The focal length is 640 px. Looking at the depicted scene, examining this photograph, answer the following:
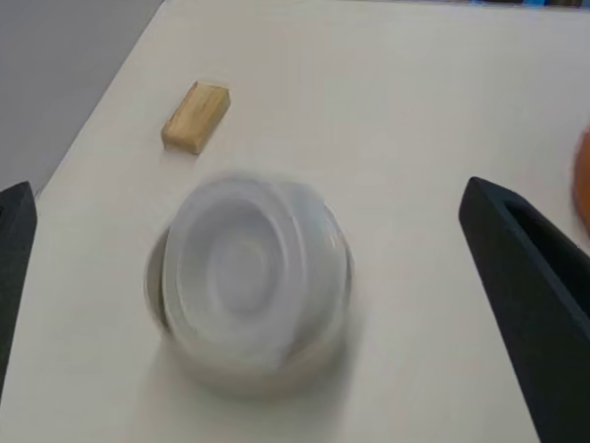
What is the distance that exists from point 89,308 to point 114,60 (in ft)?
0.751

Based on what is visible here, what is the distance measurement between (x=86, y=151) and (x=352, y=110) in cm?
21.0

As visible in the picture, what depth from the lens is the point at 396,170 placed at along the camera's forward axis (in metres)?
0.462

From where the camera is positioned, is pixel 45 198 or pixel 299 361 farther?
pixel 45 198

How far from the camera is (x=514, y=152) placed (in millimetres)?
463

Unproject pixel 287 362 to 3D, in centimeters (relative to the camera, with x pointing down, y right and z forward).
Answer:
(7.3, -0.6, 33.4)

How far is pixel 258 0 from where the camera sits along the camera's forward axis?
57.9cm

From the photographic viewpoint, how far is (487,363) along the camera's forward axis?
38.2 centimetres

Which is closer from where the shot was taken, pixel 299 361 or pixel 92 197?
pixel 299 361

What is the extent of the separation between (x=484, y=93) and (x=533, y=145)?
0.057m

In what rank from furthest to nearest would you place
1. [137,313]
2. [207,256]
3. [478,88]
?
[478,88]
[137,313]
[207,256]

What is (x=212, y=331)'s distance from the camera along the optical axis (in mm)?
323

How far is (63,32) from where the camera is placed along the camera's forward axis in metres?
0.458

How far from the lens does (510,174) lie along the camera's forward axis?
453mm

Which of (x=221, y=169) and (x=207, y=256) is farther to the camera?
(x=221, y=169)

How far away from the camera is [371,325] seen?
1.306 ft

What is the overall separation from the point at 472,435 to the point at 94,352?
9.02 inches

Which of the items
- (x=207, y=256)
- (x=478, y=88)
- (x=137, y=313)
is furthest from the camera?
(x=478, y=88)

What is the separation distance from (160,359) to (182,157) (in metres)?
0.162

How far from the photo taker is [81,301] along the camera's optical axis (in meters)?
0.420

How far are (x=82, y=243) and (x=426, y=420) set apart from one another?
25.5 centimetres

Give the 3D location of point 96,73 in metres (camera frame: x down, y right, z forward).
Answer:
(-0.123, -0.165, 0.510)

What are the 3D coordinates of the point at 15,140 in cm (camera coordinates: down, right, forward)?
(-5.8, -19.9, 42.9)
